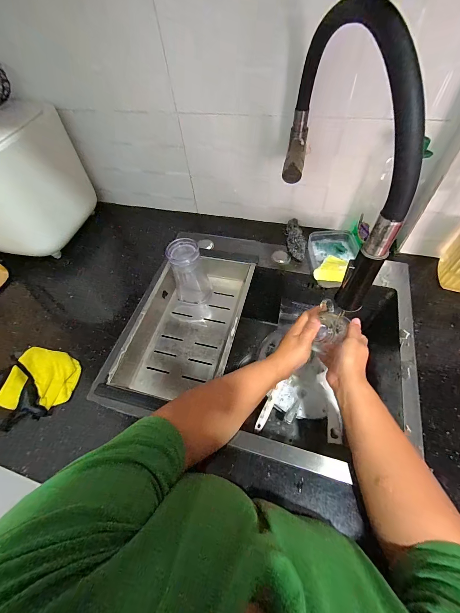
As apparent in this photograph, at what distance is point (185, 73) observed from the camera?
1.557ft

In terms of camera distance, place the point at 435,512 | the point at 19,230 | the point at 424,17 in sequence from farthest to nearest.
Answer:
the point at 19,230 → the point at 424,17 → the point at 435,512

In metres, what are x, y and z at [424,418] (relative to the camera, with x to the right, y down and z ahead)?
(0.289, 0.167, 0.396)

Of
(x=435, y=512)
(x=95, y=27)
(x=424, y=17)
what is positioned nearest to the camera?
(x=435, y=512)

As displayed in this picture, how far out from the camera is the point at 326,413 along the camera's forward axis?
21.15 inches

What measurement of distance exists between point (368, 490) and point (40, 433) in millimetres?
485

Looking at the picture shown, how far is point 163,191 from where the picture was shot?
0.689 metres

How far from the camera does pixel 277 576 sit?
0.641 feet

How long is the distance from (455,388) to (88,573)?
0.511 meters

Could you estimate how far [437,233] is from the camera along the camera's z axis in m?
0.516

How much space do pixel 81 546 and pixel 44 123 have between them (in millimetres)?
702

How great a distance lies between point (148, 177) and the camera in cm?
67.5

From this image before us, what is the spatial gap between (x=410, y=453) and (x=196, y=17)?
2.258 ft

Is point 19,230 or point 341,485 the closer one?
point 341,485

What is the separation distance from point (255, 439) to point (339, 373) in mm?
160

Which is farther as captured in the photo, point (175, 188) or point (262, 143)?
point (175, 188)

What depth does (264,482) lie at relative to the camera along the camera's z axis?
366 mm

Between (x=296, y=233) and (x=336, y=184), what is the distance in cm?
12.3

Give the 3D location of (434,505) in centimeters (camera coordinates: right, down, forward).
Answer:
(21.4, 20.9, 27.9)

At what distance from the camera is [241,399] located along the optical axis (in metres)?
0.381

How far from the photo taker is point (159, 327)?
0.573 metres

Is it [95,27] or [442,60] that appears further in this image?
[95,27]

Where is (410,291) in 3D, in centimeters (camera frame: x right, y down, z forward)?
(35.2, -3.0, 51.8)
